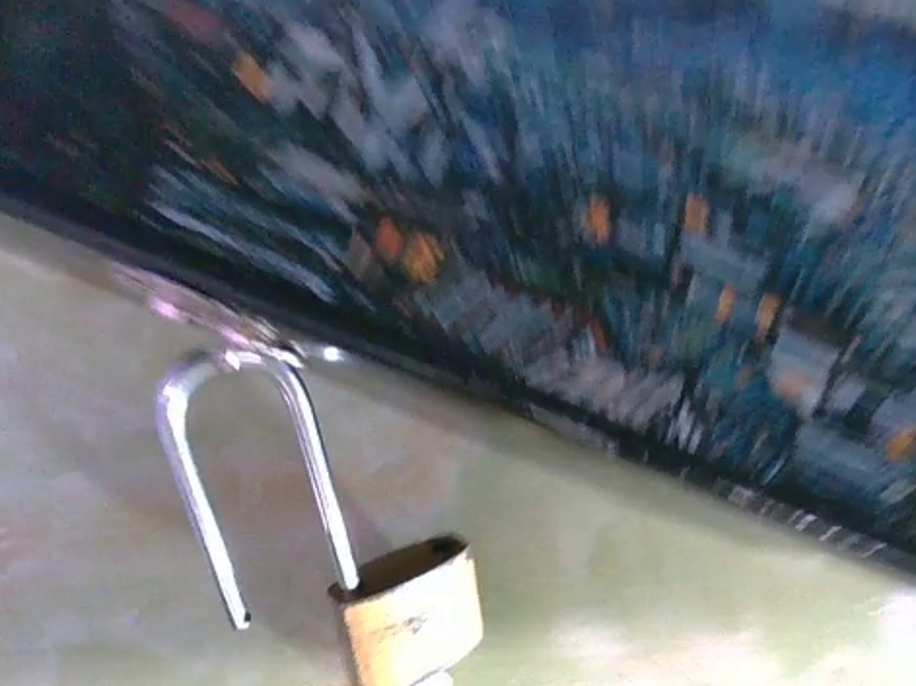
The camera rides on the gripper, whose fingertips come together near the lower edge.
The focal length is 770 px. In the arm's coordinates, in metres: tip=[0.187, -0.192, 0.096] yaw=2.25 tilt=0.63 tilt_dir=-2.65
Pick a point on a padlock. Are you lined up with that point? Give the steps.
Padlock: at (411, 624)
Going straight down, the gripper lands at: (507, 607)
Gap right in the image: about -0.020 m
Gap up in the image: about -0.001 m
Image right, in the arm's axes = (cos(yaw), sin(yaw)) = (cos(2.25), sin(2.25)) = (-0.628, 0.778)
Image up, in the arm's axes = (-sin(yaw), cos(yaw)) = (-0.778, -0.628)
Move = gap right * image right + gap up * image up = -0.020 * (-0.628, 0.778) + (-0.001) * (-0.778, -0.628) = (0.013, -0.015) m
Goal = tip + move = (0.187, -0.192) + (0.013, -0.015) = (0.200, -0.207) m
Distance to move = sqrt(0.013^2 + (-0.015)^2) = 0.01985 m
Lined up (within 0.02 m)? 0.01985 < 0.02, so yes
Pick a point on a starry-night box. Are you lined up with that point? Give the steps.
Starry-night box: at (662, 228)
Going straight down, the gripper lands at: (507, 607)
Gap right in the image: about 0.014 m
Gap up in the image: about 0.058 m
Image right, in the arm's axes = (cos(yaw), sin(yaw)) = (cos(2.25), sin(2.25)) = (-0.628, 0.778)
Image up, in the arm's axes = (-sin(yaw), cos(yaw)) = (-0.778, -0.628)
Move = gap right * image right + gap up * image up = 0.014 * (-0.628, 0.778) + 0.058 * (-0.778, -0.628) = (-0.054, -0.026) m
Goal = tip + move = (0.187, -0.192) + (-0.054, -0.026) = (0.133, -0.218) m
Distance to move = sqrt((-0.054)^2 + (-0.026)^2) = 0.060 m
Lined up (within 0.02 m)? 0.060 >= 0.02, so no
